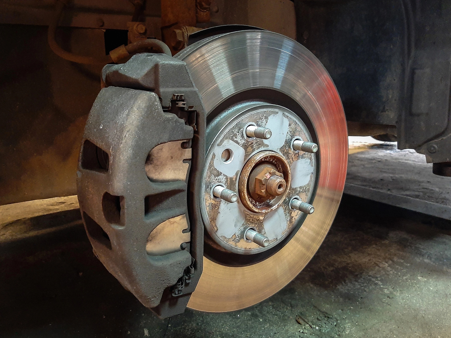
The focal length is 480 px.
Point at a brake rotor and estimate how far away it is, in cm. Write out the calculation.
Position in the image: (290, 116)
Endpoints: (254, 303), (270, 33)
Size in the image = sqrt((270 - 254)^2 + (303 - 33)^2) = 270 px
Physical size: about 33.6 cm
Depth = focal length * physical size / size in the image = 480 * 33.6 / 270 = 59.7 cm
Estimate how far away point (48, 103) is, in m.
0.768
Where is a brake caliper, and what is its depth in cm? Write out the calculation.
Position in the image: (145, 180)
Endpoints: (142, 53), (158, 315)
Size in the image = sqrt((158 - 142)^2 + (315 - 53)^2) = 262 px
Physical size: about 25.8 cm
Depth = focal length * physical size / size in the image = 480 * 25.8 / 262 = 47.3 cm
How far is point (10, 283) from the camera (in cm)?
82.2
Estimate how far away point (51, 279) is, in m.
0.833
